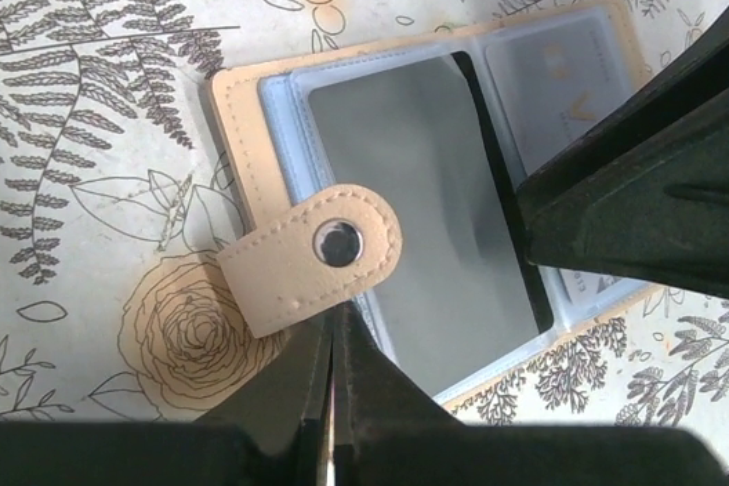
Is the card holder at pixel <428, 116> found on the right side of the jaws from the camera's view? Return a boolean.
true
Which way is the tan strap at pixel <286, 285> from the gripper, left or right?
left
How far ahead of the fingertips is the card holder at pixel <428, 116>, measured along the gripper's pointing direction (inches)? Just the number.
2.0
